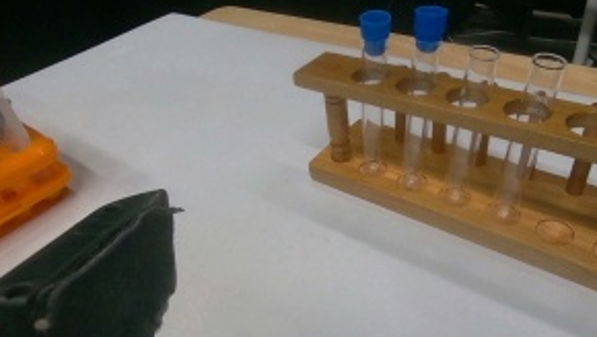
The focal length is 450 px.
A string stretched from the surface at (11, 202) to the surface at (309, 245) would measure 0.21 m.
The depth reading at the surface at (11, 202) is 0.33 m.
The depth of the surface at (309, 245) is 0.28 m.
